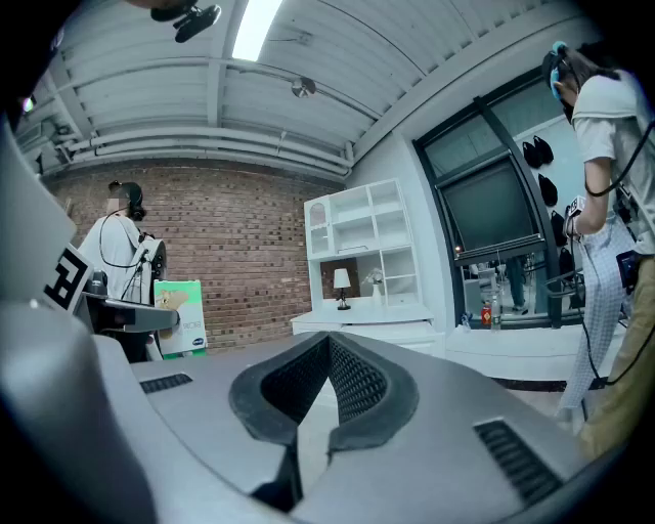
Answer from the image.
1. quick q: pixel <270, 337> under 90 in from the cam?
Yep
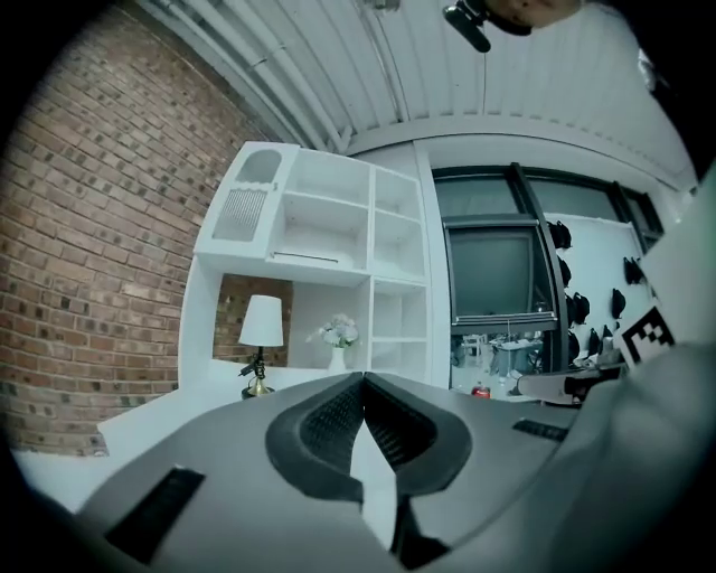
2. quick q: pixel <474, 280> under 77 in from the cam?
Yep
